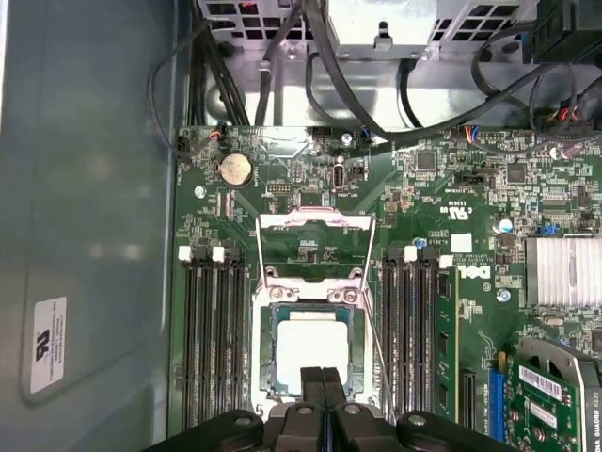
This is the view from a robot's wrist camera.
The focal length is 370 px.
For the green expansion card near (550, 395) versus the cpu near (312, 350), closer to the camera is the green expansion card.
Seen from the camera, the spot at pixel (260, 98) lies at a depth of 26.0 centimeters.
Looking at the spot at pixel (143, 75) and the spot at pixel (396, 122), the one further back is the spot at pixel (396, 122).
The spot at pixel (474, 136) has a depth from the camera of 22.6 centimeters.
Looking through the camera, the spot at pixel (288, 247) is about 23.9 centimeters away.
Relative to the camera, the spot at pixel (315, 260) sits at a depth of 23.8 centimeters.
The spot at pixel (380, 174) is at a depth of 24.1 centimeters.
